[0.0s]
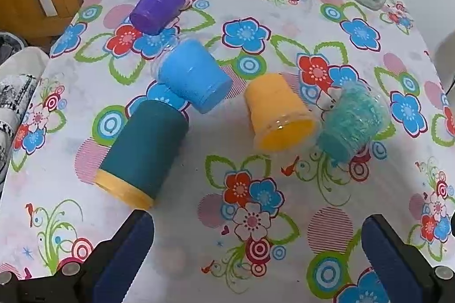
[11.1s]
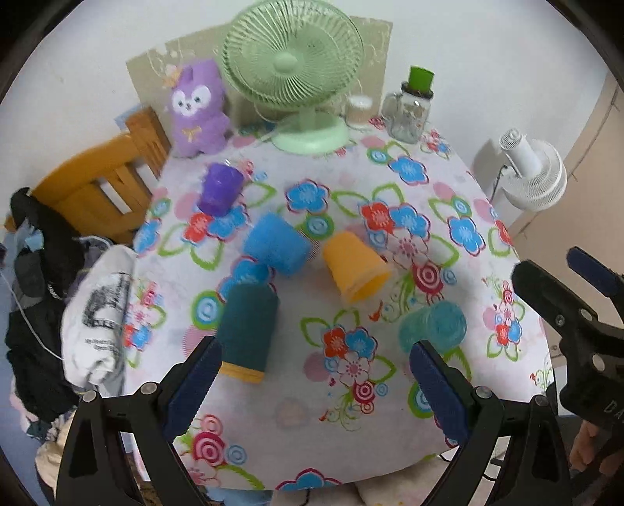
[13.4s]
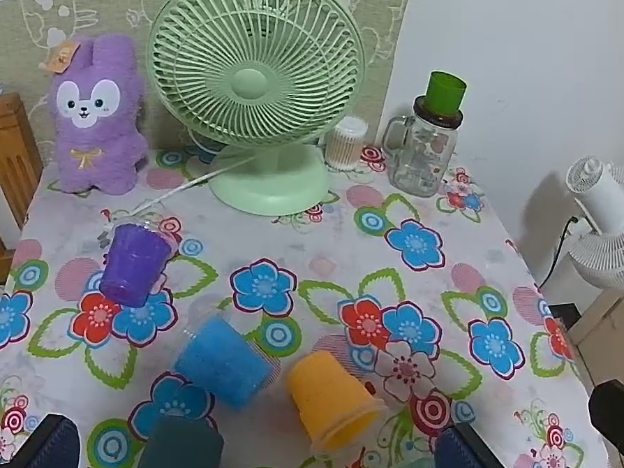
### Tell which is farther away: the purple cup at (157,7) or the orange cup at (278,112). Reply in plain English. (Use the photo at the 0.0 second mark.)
Of the purple cup at (157,7) and the orange cup at (278,112), the camera is farther from the purple cup.

